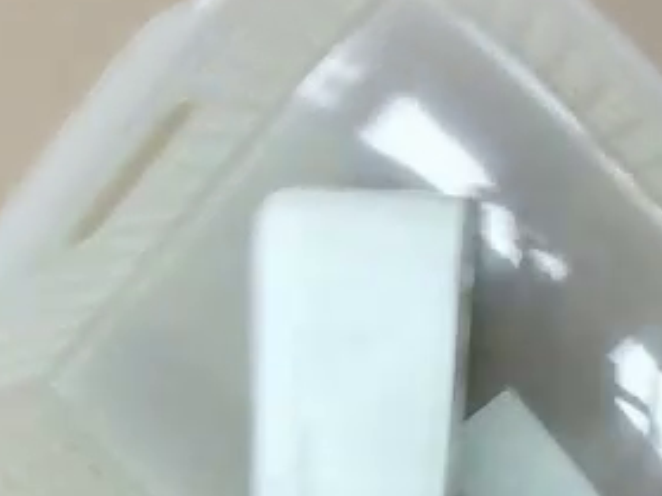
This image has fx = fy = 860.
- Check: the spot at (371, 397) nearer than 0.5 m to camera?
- yes
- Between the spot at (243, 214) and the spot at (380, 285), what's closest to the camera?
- the spot at (380, 285)
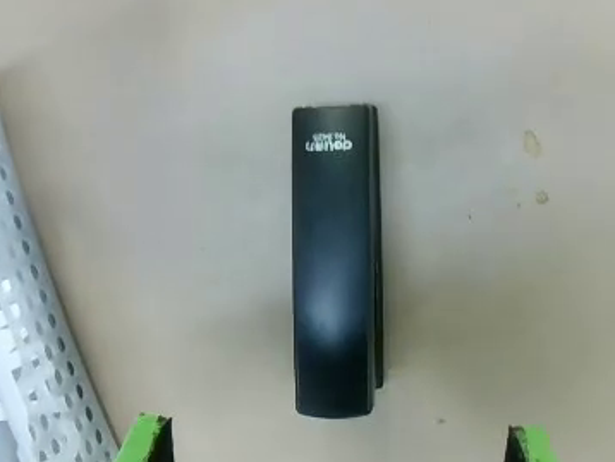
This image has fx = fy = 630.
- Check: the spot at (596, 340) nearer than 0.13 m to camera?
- no
